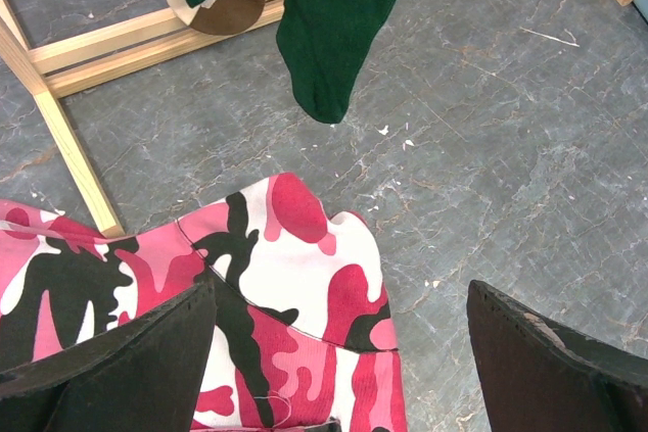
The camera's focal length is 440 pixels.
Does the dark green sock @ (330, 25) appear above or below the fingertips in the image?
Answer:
In the image, the dark green sock @ (330, 25) is above the fingertips.
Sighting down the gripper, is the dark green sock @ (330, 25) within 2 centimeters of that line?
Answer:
nope
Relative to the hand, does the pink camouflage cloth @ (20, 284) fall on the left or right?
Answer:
The pink camouflage cloth @ (20, 284) is positioned to the gripper's left.
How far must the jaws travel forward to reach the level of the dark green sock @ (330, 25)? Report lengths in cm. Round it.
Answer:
Depth-wise, along the approach, the dark green sock @ (330, 25) lies in front of the fingers by 12 centimeters.
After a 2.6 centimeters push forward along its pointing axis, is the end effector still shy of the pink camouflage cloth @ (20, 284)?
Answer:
yep
